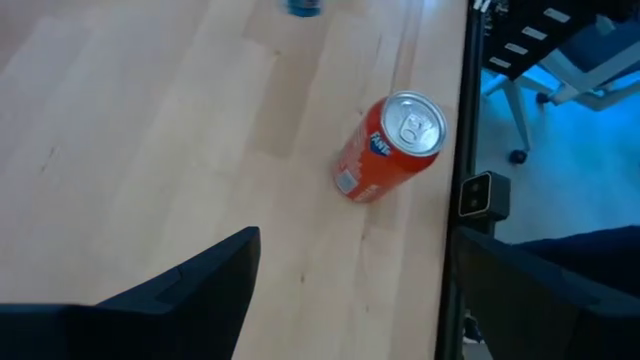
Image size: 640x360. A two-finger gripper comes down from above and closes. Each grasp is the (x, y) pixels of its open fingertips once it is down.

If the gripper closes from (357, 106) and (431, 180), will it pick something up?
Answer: Yes

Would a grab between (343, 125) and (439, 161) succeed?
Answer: Yes

